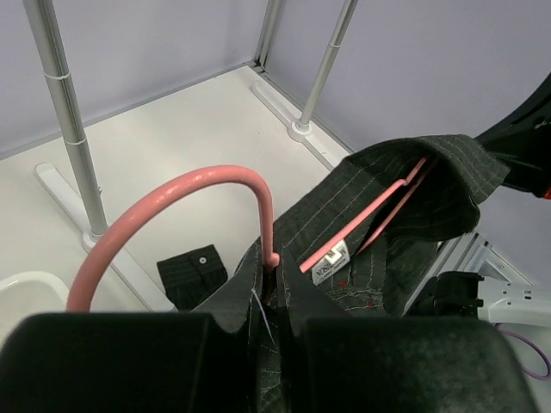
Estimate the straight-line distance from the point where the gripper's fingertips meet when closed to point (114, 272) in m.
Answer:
0.50

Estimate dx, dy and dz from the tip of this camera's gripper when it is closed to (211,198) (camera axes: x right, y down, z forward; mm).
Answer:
(-132, -43, 540)

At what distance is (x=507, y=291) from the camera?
529 millimetres

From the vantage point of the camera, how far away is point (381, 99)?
32.53 inches

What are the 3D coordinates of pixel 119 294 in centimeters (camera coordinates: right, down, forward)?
(-25.7, 13.9, 54.4)

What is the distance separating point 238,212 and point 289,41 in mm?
544

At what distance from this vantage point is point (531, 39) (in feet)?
1.89

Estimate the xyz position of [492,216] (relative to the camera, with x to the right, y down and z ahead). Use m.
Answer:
(0.516, 0.016, 0.797)

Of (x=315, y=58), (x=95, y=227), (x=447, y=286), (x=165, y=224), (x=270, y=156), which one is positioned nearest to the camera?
(x=95, y=227)

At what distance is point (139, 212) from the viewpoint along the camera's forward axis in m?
0.08

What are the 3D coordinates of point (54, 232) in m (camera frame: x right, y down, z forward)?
(-0.380, 0.040, 0.569)

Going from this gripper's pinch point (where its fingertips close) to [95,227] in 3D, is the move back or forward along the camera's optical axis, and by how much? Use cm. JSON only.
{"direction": "forward", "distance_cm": 38.1}

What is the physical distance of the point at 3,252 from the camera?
1.743 ft

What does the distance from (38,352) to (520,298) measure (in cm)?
63.9

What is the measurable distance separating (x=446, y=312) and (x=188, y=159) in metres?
0.58

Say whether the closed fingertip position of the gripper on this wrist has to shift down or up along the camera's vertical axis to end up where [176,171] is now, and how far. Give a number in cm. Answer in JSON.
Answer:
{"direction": "up", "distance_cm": 9.9}

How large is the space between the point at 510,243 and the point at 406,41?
0.53 meters

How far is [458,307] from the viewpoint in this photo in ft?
1.79

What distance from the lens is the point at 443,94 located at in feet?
2.37

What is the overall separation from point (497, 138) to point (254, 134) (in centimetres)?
58.9

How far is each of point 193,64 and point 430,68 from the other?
1.819 feet

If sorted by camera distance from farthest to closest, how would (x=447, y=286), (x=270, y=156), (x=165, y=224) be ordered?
1. (x=270, y=156)
2. (x=165, y=224)
3. (x=447, y=286)

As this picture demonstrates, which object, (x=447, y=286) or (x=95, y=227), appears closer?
(x=95, y=227)

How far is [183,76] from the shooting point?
0.84m

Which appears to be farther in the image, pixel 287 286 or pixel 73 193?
pixel 73 193

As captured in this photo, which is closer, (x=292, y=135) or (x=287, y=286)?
(x=287, y=286)

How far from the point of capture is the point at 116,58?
2.171 feet
